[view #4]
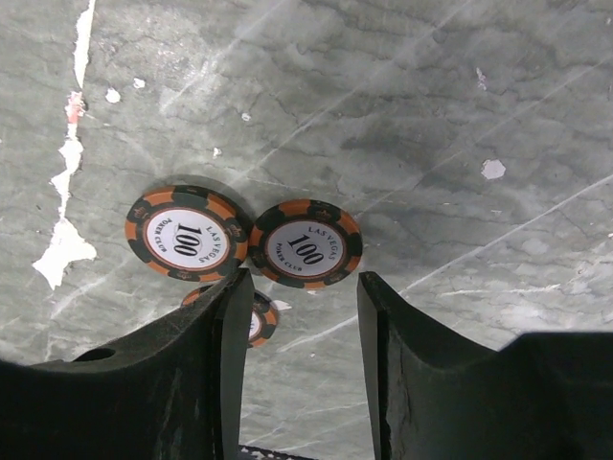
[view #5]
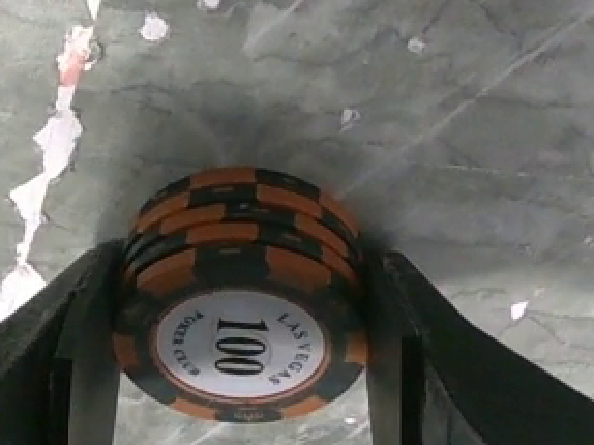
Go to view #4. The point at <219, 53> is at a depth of 105 mm.
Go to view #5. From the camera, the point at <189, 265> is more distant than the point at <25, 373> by 36 mm.
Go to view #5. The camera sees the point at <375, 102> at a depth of 129 mm.
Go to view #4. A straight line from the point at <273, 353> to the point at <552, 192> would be 132 mm long.
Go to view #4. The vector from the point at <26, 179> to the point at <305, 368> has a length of 138 mm.
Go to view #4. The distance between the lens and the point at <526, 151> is 121 mm.
